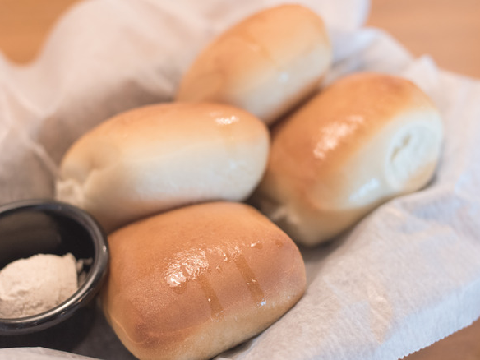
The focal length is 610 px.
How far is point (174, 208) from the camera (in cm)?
23.7
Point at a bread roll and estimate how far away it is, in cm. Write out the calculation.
Pixel: (163, 161)
Edge pixels: (57, 182), (268, 140)
Apparent span = √((268 - 57)² + (182 - 140)²) = 215 px
True span ≈ 8.2 cm
Distance from the camera = focal length · true span / apparent span = 610 · 8.2 / 215 = 23.3 cm
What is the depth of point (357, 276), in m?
0.213
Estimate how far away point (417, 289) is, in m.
0.209
